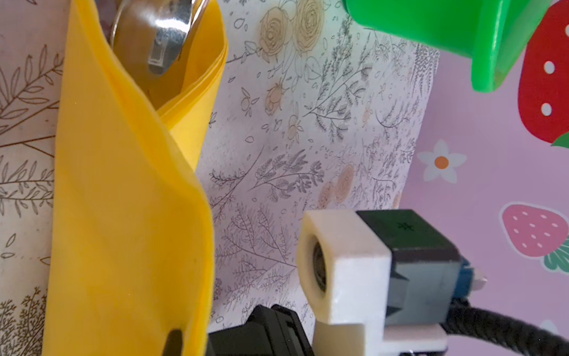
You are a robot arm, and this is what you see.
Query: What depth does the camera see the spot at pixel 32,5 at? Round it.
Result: 10 centimetres
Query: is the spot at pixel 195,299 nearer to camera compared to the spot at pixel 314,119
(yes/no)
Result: yes
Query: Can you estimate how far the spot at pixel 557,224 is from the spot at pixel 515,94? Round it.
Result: 17 centimetres
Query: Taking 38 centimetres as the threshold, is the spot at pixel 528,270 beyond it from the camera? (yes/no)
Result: yes
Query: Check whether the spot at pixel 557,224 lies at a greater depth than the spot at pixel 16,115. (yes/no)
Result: yes
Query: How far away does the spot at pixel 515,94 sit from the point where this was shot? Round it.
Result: 59 centimetres
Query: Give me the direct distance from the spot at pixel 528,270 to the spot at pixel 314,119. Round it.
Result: 46 centimetres
